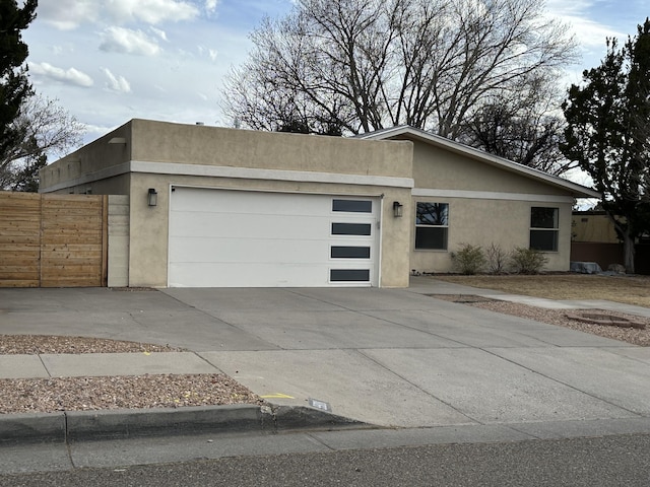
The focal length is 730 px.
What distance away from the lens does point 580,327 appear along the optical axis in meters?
13.3

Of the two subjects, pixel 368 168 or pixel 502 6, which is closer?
pixel 368 168

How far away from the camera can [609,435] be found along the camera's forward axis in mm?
7000

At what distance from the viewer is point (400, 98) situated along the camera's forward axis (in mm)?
38719

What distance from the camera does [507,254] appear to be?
81.7 feet

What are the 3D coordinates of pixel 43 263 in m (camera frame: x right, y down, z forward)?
(-6.06, 0.43, 15.70)

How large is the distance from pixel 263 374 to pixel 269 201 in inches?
379

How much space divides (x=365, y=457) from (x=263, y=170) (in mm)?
11887

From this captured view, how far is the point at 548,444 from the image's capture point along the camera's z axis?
658cm

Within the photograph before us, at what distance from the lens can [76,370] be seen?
25.5ft

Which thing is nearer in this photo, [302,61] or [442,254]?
[442,254]

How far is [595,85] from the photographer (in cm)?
2727

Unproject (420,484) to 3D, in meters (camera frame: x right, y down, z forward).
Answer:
(0.70, 1.76, 5.34)

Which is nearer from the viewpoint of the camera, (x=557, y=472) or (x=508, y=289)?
(x=557, y=472)

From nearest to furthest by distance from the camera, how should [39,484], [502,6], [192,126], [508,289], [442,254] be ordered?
[39,484] → [192,126] → [508,289] → [442,254] → [502,6]

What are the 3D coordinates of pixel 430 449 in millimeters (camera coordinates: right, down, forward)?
(905, 1780, 6289)

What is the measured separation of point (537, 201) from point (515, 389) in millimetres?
17634

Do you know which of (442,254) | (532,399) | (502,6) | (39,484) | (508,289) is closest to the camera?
(39,484)

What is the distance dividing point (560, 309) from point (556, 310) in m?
0.28

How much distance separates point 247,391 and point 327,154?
1126 cm

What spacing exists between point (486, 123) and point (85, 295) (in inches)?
1062

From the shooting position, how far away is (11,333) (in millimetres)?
9984

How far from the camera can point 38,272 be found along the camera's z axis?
1566 cm
